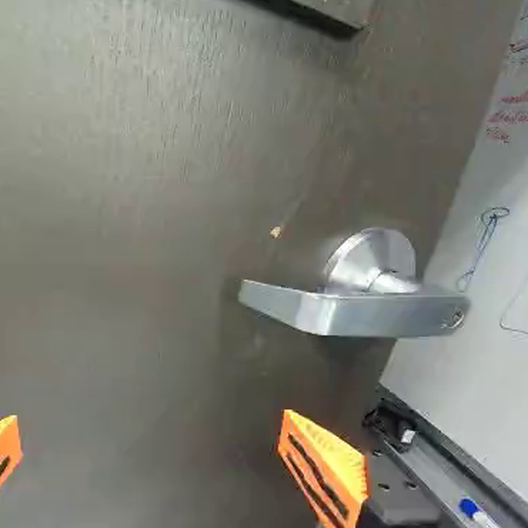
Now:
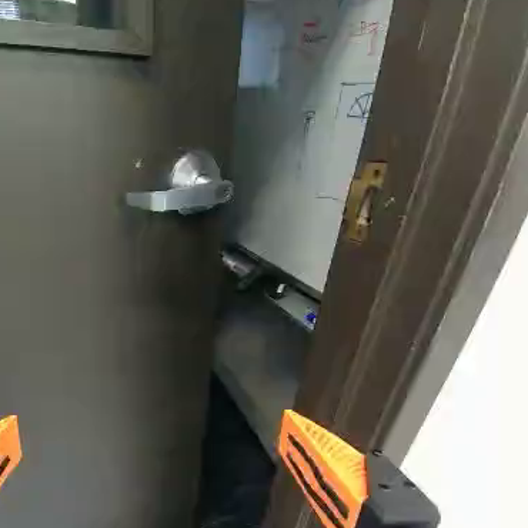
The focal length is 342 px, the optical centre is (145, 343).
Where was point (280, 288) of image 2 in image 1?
[407, 437]
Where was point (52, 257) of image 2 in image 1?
[68, 374]
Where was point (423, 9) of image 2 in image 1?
out of view
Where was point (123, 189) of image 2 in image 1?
[238, 271]
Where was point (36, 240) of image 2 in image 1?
[42, 340]
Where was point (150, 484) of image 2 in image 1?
out of view
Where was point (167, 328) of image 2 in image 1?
[248, 509]
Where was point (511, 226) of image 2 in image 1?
out of view
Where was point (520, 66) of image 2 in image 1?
out of view
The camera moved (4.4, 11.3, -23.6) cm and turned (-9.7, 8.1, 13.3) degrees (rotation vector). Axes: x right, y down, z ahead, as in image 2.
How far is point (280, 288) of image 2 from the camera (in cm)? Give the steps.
In image 1: (407, 437)
Lens distortion: small
With the camera's turn undone = (407, 437) rotated by (9.7, -8.1, -13.3) degrees = (341, 321)
Disparity in x = 341 - 280 = 61 px
Pixels from centre = 341 - 145 = 196 px
Depth = (focal length × move right - pixels from centre × move ahead) / disparity = (342 × 4.4 - 196 × (-23.6)) / 61 = (1504.8 - (-4625.6)) / 61 = 6130.4 / 61 = 100.5 cm
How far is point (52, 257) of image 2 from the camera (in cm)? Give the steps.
In image 1: (68, 374)
Lens distortion: small
With the camera's turn undone = (68, 374) rotated by (9.7, -8.1, -13.3) degrees = (19, 340)
Disparity in y = 340 - 257 = 83 px
Pixels from centre = 340 - 343 = -3 px
Depth = (focal length × move down - pixels from centre × move ahead) / disparity = (342 × 11.3 - (-3) × (-23.6)) / 83 = (3864.6 - 70.8) / 83 = 3793.8 / 83 = 45.7 cm
